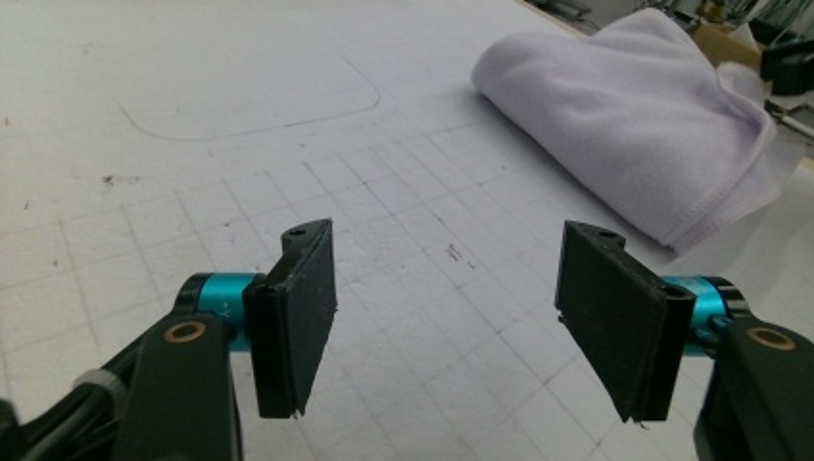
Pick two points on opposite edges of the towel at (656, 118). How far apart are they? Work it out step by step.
Actual span ≈ 15.7 cm
Opposite edges: (553, 34), (763, 205)
Span in the image = √((763 - 553)² + (205 - 34)²) = 271 px
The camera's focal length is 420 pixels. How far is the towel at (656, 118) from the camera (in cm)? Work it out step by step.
Depth = focal length · actual span / span in the image = 420 · 15.7 / 271 = 24.3 cm
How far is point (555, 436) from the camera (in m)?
0.135
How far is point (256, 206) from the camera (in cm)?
17.5
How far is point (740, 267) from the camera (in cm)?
23.2
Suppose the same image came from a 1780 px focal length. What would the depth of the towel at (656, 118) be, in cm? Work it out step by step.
Depth = focal length · actual span / span in the image = 1780 · 15.7 / 271 = 103.1 cm
